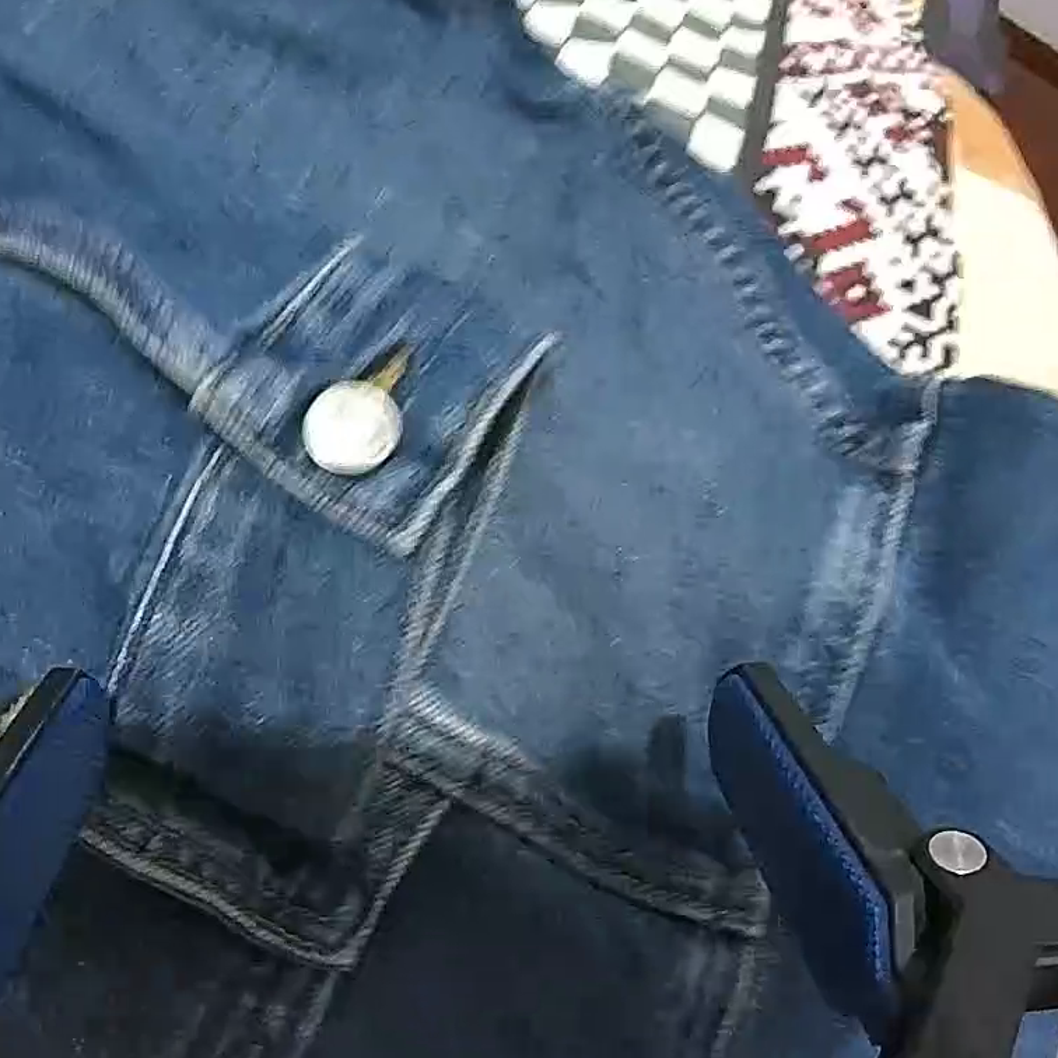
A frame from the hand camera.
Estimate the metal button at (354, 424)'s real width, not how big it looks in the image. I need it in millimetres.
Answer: 17 mm
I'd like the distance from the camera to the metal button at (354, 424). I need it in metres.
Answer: 0.153 m
